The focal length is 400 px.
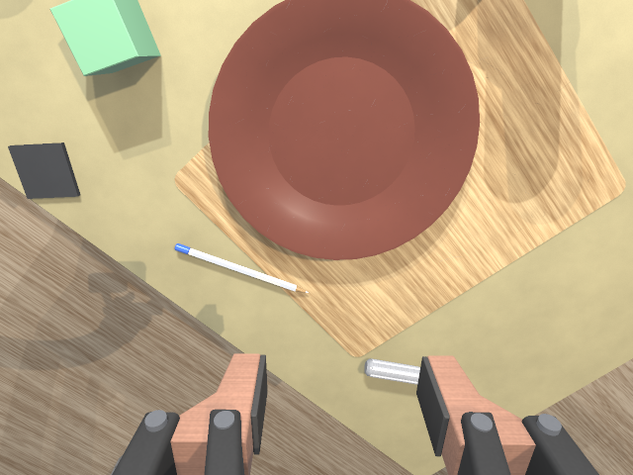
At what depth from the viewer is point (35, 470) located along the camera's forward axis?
1.821m

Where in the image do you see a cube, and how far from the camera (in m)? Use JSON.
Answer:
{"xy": [106, 34], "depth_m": 0.287}

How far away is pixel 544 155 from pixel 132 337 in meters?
1.505

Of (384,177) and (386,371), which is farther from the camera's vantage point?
(386,371)

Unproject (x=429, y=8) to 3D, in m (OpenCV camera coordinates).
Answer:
(0.089, -0.181, 0.317)

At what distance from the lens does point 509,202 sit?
1.263 feet

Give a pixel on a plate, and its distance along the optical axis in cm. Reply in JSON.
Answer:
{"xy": [343, 125], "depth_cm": 35.2}

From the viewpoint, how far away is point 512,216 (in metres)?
0.391

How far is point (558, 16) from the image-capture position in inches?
12.59

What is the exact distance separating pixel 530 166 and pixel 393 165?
12.6cm

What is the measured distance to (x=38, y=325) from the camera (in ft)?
4.815

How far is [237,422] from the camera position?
3.45 inches

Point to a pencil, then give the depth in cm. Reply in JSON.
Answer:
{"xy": [237, 267], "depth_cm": 41.1}

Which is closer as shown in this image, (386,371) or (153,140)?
(153,140)

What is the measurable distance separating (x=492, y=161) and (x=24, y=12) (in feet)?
1.369

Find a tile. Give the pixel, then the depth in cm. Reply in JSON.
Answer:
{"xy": [45, 170], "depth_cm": 37.3}

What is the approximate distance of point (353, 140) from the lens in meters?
0.358

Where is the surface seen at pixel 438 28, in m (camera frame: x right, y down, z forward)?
(0.092, -0.157, 0.301)

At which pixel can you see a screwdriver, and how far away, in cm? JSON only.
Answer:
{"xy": [392, 371], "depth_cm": 45.4}

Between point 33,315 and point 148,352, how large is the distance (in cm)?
43.2

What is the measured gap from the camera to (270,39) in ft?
1.021
